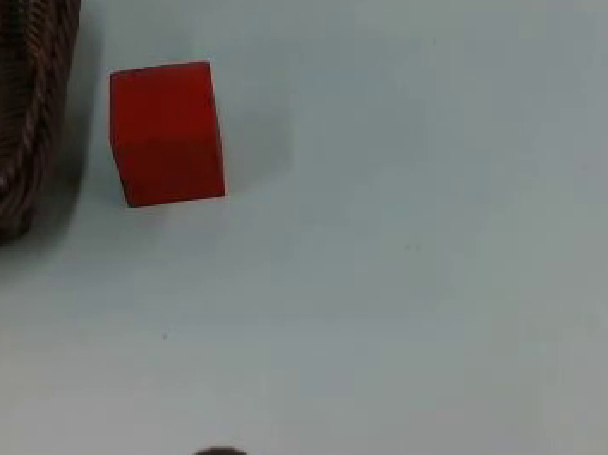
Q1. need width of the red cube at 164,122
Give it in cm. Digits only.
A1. 5

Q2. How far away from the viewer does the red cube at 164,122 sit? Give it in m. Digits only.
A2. 0.48

